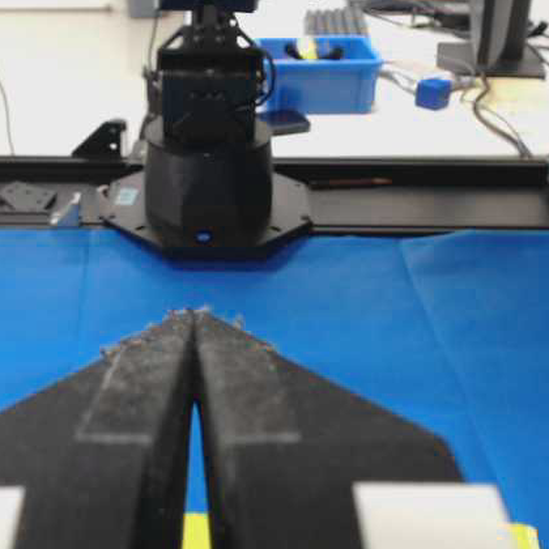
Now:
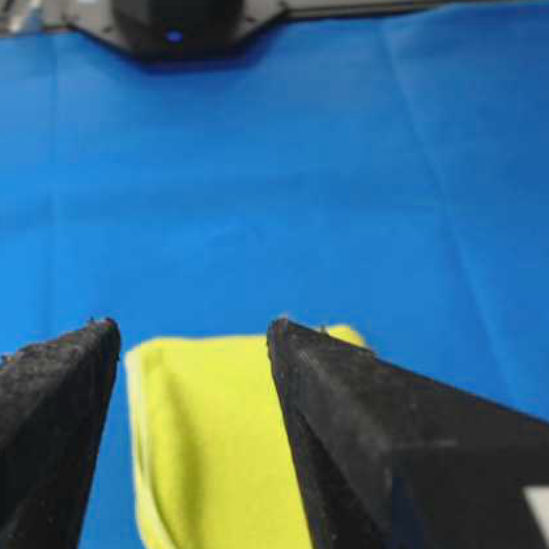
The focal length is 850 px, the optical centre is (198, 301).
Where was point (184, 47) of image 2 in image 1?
[213, 247]
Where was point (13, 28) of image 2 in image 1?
[53, 221]
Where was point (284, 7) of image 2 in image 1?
[307, 221]
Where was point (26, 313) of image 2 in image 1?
hidden
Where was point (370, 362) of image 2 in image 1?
on the gripper
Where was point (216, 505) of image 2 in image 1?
out of view
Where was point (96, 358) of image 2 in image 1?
on the gripper
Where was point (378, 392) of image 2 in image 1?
on the gripper
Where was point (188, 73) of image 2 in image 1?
[214, 271]
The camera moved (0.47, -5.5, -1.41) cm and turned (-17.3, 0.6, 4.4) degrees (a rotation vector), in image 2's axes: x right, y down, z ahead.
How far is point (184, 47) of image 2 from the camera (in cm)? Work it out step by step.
Match in image 1: (213, 247)
Lens distortion: small
Without the rotation = (213, 247) rotated by (17.3, -0.6, -4.4) degrees = (190, -25)
Parallax in y = -25 - 47 = -72 px
Pixels from centre = -25 - 301 = -326 px
Depth = (focal length * move down - pixels from centre * move ahead) / parallax = (850 * (-5.5) - (-326) * (-1.41)) / (-72) = (-4675 - 459.66) / (-72) = -5134.66 / (-72) = 71.3 cm
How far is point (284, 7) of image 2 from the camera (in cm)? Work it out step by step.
Match in image 1: (307, 221)
Lens distortion: small
Without the rotation = (307, 221) rotated by (17.3, -0.6, -4.4) degrees = (289, -62)
Parallax in y = -62 - 7 = -69 px
Pixels from centre = -62 - 301 = -363 px
Depth = (focal length * move down - pixels from centre * move ahead) / parallax = (850 * (-5.5) - (-363) * (-1.41)) / (-69) = (-4675 - 511.83) / (-69) = -5186.83 / (-69) = 75.2 cm
